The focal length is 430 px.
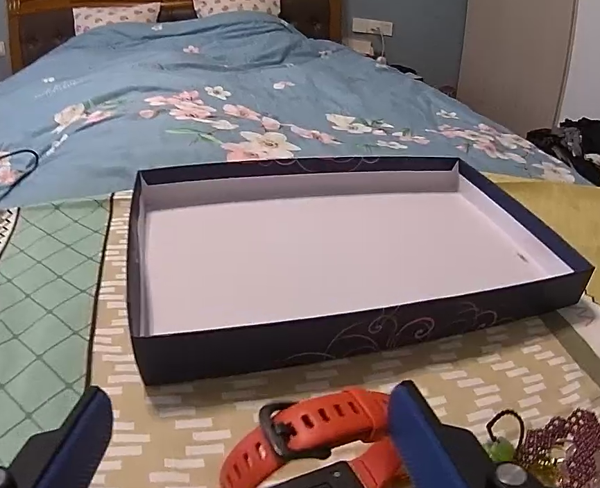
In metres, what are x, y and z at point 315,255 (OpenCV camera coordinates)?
(0.010, 0.008, 0.289)

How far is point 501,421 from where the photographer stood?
0.18 meters

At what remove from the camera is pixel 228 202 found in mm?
342

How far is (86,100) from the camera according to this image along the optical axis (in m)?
0.82

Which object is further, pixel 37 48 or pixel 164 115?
pixel 37 48

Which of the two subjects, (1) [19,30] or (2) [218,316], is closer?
(2) [218,316]

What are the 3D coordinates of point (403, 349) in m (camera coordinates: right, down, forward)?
(0.057, 0.056, 0.222)

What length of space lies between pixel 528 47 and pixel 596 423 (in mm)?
2359

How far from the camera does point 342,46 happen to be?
6.362 feet

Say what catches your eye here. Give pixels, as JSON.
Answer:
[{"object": "orange rubber-strapped watch", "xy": [310, 464]}]

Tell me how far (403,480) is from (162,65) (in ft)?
4.26

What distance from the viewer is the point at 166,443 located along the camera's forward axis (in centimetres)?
16.0

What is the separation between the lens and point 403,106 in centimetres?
109.5

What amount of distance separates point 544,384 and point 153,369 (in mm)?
209

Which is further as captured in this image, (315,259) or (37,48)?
(37,48)

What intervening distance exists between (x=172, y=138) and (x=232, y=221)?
12.94 inches

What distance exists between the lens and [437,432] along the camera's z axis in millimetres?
88

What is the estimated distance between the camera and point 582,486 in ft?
0.45
